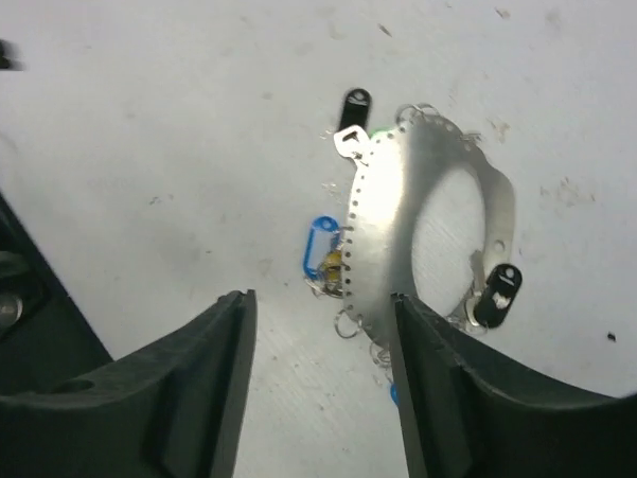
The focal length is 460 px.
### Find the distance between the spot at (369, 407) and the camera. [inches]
It's 13.1 inches away.

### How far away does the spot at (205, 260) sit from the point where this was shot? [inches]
It's about 14.8 inches away.

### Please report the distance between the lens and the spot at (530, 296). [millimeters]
Somewhere near 322 millimeters.

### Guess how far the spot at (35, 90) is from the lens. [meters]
Approximately 0.438 meters.

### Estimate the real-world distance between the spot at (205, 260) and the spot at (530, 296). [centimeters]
Close to 25.0 centimeters.

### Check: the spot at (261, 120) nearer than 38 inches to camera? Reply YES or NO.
YES

